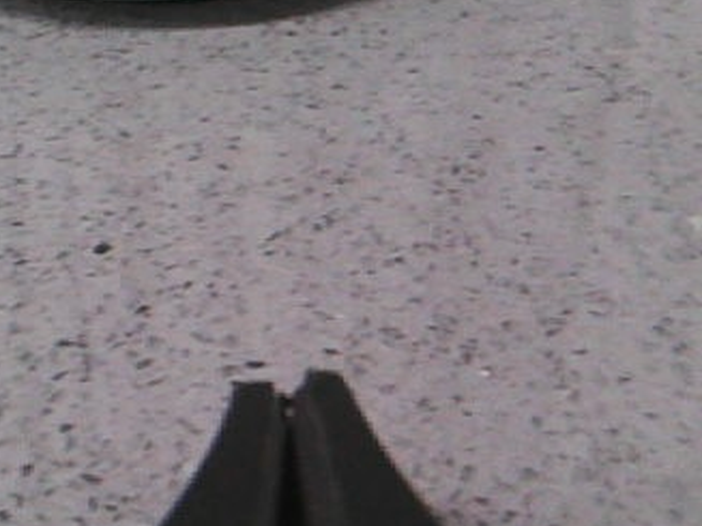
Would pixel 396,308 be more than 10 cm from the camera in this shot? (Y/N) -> Y
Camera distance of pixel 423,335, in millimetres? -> 187
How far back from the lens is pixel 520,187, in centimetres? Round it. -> 22
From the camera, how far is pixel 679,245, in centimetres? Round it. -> 21
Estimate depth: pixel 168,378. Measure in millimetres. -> 177
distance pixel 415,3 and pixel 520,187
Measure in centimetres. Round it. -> 8
